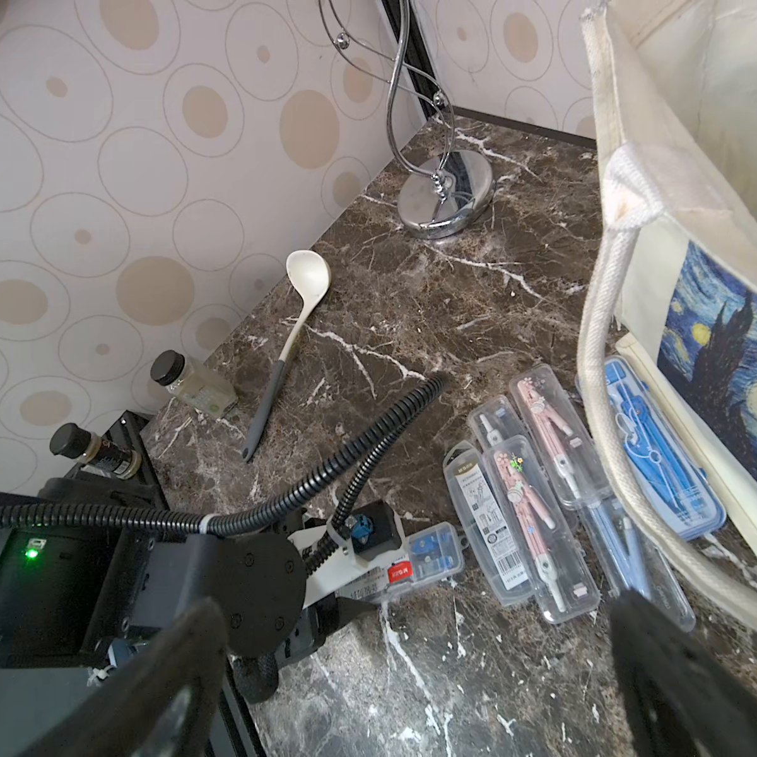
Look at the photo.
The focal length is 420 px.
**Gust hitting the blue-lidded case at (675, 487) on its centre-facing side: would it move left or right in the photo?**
right

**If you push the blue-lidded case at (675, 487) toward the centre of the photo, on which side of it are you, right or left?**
right

